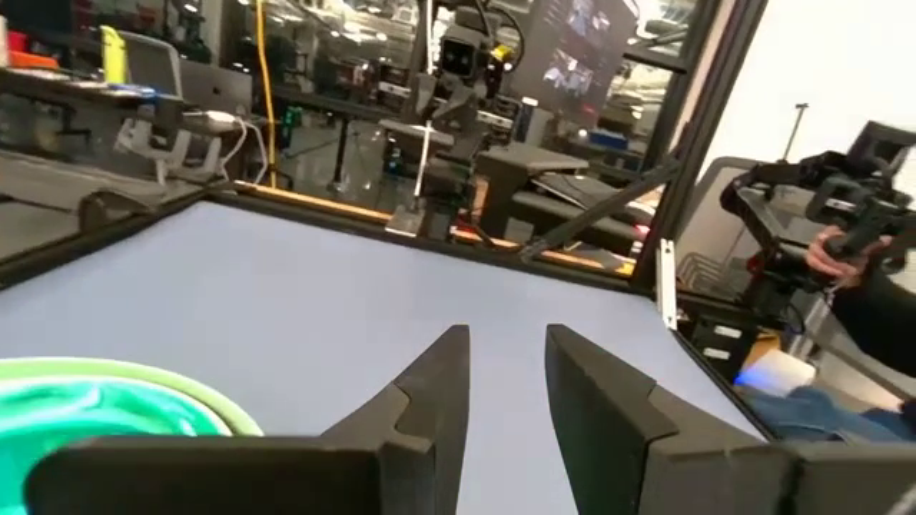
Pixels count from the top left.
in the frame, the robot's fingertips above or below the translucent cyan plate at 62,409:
above
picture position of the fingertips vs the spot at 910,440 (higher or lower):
higher
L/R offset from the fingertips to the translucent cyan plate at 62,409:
23.4 cm left
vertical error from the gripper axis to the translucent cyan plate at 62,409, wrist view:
11.0 cm down
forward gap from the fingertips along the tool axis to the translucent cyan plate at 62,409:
11.5 cm
